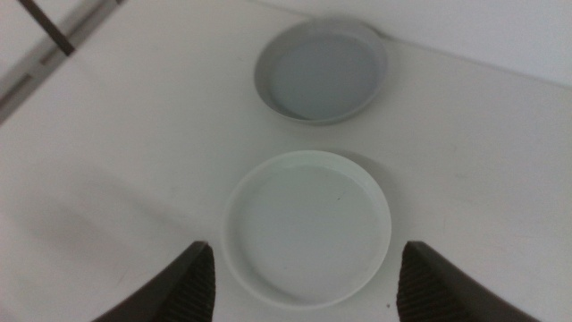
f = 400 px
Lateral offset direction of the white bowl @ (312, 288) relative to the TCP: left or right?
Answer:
Right
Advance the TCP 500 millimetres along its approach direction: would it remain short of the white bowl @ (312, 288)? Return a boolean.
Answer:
False
